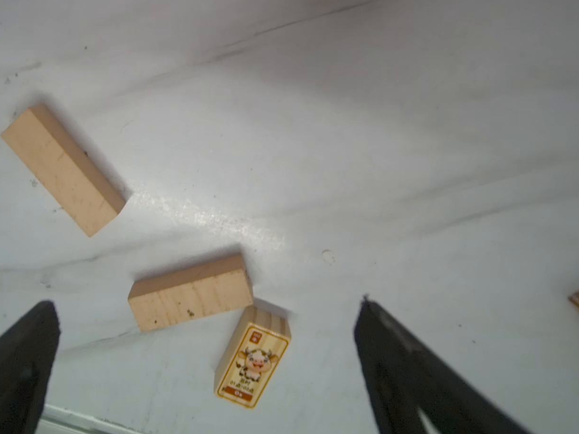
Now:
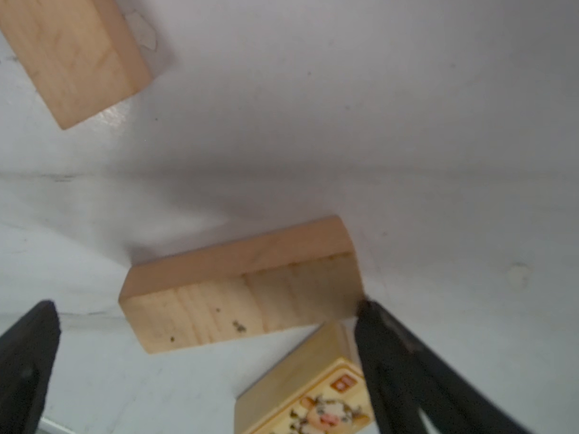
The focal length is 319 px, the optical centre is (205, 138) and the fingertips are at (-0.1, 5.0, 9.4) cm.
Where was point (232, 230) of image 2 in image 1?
[184, 262]
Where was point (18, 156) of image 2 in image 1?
[69, 253]
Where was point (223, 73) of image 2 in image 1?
[156, 193]
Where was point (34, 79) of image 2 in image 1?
[74, 218]
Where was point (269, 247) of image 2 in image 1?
[204, 269]
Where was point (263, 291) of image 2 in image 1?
[201, 291]
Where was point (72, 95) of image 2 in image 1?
[91, 222]
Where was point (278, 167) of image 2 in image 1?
[194, 228]
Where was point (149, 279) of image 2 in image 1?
[143, 288]
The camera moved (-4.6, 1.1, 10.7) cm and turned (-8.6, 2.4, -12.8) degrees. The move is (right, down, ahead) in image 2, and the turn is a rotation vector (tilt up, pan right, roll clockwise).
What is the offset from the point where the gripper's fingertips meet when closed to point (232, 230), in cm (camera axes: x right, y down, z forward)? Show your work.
In image 1: (184, 262)
Lens distortion: small
Corrected for the turn = (184, 262) rotated by (8.6, -2.4, 12.8) degrees = (151, 202)
Parallax in x = 151 - 232 = -81 px
Pixels from centre = 151 - 205 = -54 px
Depth = (focal length * move right - pixels from centre * move ahead) / parallax = (319 * (-4.6) - (-54) * 10.7) / (-81) = (-1467.4 - (-577.8)) / (-81) = -889.6 / (-81) = 11.0 cm
Right of the camera: about 0.9 cm
Down from the camera: about 3.0 cm
Offset = (right, down, depth) - fingertips = (0.9, 3.0, 11.0) - (-0.1, 5.0, 9.4) = (1.0, -2.0, 1.6) cm
Between the fingers? no
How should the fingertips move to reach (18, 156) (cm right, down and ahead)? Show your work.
In image 1: (69, 253)
Lens distortion: small, but non-square pixels can throw off triangulation
Depth: about 10.6 cm
Right of the camera = (x - centre x) * depth / focal length = (18 - 205) * 10.6 / 319 = -6.2 cm
Down from the camera = (y - centre y) * depth / focal length = (156 - 138) * 10.6 / 319 = 0.6 cm
Offset = (right, down, depth) - fingertips = (-6.2, 0.6, 10.6) - (-0.1, 5.0, 9.4) = (-6.1, -4.4, 1.2) cm
Between the fingers? no
